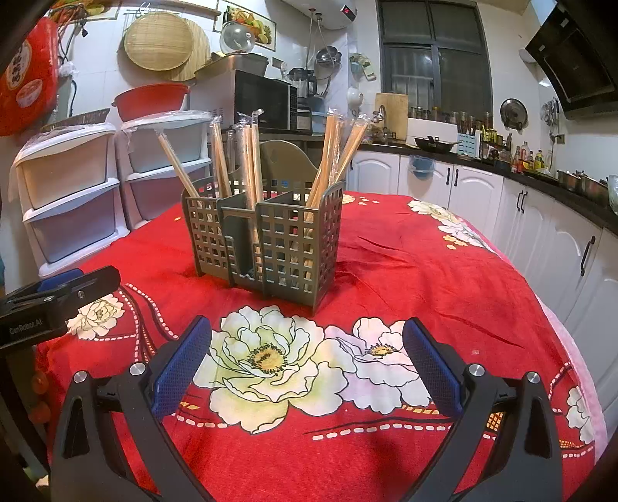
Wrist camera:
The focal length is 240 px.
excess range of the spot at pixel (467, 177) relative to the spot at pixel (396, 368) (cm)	117
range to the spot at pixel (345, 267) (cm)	29
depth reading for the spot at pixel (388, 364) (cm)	17
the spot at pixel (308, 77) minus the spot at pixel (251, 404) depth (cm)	98
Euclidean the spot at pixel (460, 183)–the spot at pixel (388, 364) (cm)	169
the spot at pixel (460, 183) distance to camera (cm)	137
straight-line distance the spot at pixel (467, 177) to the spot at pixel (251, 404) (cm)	179
